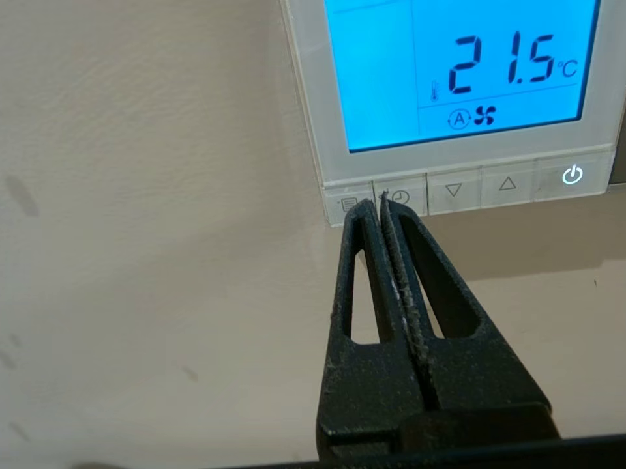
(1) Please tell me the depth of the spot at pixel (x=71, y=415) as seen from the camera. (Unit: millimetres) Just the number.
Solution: 225
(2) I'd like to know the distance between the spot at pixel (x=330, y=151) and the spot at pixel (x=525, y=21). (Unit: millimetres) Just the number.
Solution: 56
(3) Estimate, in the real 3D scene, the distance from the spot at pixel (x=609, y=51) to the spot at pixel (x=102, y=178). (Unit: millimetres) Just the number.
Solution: 152
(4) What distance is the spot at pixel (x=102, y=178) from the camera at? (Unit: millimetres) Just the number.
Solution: 144
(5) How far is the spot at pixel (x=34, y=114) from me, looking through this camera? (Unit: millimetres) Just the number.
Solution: 134
